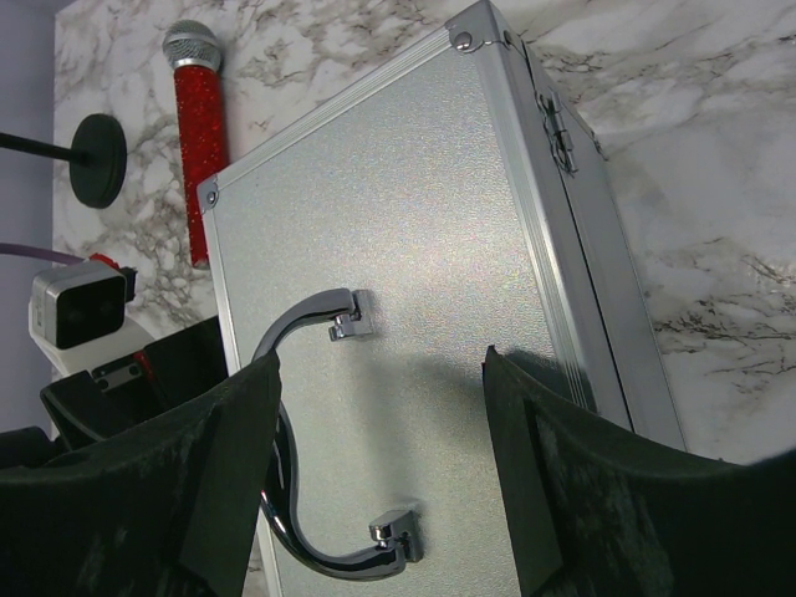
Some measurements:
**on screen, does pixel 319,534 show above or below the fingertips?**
In the photo, pixel 319,534 is below the fingertips.

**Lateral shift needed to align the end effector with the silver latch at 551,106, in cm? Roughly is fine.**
It comes to 6 cm to the right.

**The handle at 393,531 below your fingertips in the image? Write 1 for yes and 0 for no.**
1.

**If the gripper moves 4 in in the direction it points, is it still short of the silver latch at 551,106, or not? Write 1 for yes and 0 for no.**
0

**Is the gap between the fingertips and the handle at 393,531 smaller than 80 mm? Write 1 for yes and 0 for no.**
1

